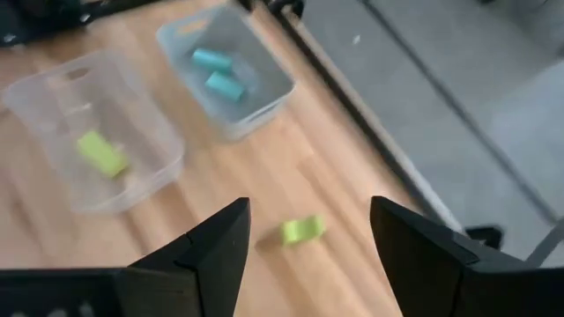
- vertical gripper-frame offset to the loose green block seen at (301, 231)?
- Nudge it 7.8 inches down.
